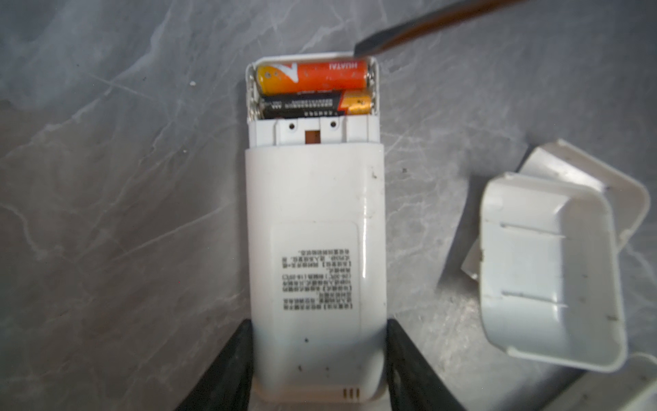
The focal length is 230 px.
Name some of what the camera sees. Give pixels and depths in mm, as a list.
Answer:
- orange-red battery (312,76): 88 mm
- black-and-orange battery (301,104): 88 mm
- open-bay remote (315,221): 84 mm

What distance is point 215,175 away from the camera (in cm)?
10.8

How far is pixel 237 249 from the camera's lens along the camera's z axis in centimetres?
10.8

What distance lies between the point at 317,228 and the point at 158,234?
83 millimetres

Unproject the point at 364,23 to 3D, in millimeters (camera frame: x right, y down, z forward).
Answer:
(19, -71, 98)

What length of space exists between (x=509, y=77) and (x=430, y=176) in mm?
47

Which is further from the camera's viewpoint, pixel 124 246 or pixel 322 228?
pixel 124 246

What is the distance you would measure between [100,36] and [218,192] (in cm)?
9.6

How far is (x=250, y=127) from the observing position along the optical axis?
0.295 ft

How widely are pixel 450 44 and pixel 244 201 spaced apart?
0.353 feet

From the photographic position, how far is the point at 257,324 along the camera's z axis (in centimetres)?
8.8

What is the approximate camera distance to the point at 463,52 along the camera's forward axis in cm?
9.4

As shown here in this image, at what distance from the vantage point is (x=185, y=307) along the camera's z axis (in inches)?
4.40

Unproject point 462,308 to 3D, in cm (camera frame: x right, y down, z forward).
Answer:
(6.0, 4.2, 9.7)

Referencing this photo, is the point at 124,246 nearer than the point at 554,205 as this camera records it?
No

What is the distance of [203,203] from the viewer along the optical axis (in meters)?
0.11

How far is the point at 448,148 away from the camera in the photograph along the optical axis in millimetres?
95
